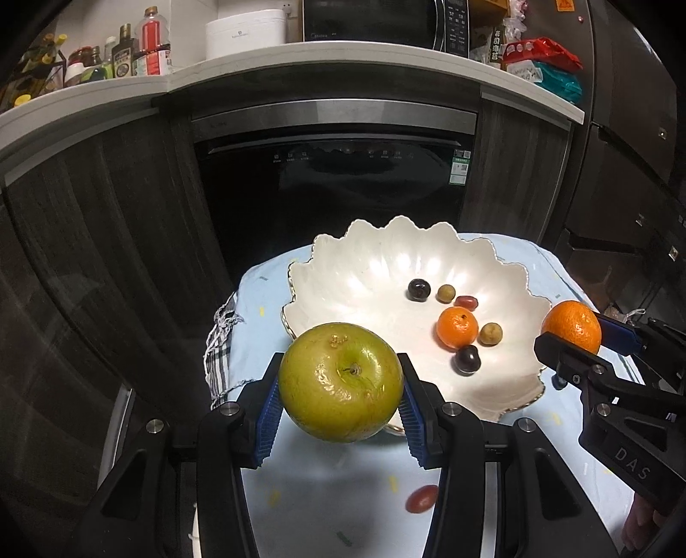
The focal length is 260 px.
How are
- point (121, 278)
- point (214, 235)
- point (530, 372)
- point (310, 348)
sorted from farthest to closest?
point (214, 235) → point (121, 278) → point (530, 372) → point (310, 348)

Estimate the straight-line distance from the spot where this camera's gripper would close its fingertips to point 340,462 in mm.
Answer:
119

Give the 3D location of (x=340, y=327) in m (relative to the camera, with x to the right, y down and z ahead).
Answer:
(0.000, 0.012, 0.094)

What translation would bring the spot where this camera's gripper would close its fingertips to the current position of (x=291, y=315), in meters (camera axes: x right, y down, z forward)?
(-0.040, -0.015, 0.089)

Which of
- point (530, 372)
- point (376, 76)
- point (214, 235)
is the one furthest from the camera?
point (214, 235)

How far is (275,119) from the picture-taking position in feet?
1.321

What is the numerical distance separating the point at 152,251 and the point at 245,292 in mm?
219

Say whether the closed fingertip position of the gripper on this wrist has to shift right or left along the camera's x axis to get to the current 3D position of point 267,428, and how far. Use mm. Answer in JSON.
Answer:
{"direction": "left", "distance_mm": 23}

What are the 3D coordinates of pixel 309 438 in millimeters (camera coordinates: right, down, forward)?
(-26, 125, 201)

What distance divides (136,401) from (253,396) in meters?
0.371

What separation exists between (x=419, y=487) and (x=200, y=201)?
0.613 metres

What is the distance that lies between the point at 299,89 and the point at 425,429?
0.515 metres

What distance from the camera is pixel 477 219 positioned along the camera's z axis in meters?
0.582

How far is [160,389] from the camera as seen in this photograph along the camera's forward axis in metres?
0.356

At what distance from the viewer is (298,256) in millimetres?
391

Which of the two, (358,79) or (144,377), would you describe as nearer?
(144,377)

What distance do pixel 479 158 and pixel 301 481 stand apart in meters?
0.644

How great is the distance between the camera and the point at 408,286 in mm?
308

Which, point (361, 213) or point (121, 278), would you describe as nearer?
point (121, 278)

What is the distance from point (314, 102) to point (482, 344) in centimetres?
47.2

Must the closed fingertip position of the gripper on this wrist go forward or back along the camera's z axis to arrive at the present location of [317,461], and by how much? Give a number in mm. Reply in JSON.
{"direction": "forward", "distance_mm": 54}

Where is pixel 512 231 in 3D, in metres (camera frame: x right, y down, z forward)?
(0.485, -0.171, 0.607)

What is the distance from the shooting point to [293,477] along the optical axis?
0.568ft

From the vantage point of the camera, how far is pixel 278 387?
0.297 ft

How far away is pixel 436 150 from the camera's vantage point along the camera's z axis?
0.462 metres

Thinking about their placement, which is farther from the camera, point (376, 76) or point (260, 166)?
point (260, 166)

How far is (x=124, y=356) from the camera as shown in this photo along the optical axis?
28.0cm
